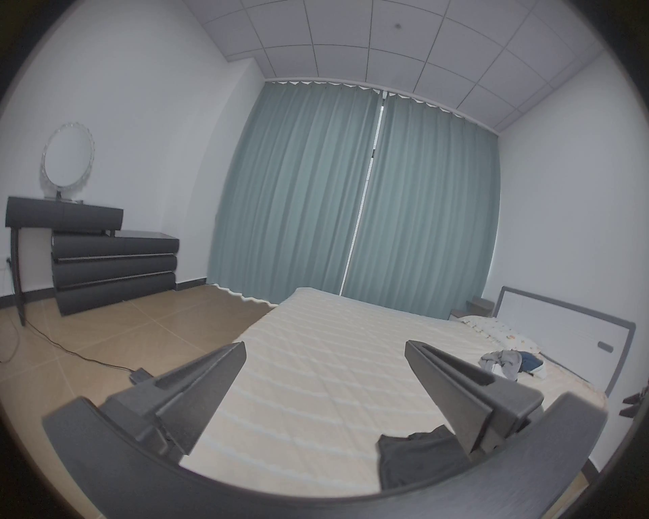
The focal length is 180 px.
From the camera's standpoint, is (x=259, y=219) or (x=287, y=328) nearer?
(x=287, y=328)

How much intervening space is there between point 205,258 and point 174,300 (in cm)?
68.6

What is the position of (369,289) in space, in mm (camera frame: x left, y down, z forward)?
(-477, 303, 1788)

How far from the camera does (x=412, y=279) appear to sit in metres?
1.732

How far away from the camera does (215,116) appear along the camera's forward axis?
136.6cm

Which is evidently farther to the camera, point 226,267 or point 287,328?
point 226,267

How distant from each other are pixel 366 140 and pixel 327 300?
1729 mm

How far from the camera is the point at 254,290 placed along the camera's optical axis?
1.950m

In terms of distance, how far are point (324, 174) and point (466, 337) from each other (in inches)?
77.80

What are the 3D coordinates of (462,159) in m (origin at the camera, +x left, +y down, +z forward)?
(-1.646, -1.198, 1.566)

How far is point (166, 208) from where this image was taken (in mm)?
1466

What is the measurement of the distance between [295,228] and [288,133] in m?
1.155

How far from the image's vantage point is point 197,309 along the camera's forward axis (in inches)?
54.39

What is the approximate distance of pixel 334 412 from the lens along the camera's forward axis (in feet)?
1.152

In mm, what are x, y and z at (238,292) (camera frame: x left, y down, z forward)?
(1035, 388, 1978)

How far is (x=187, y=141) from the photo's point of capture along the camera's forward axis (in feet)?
4.590

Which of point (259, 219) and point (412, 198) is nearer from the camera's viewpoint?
point (412, 198)

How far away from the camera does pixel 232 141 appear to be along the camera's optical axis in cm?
172.8

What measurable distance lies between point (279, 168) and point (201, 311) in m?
1.690

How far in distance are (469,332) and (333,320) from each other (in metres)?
1.165

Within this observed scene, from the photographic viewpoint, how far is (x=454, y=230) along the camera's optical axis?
1.644 m
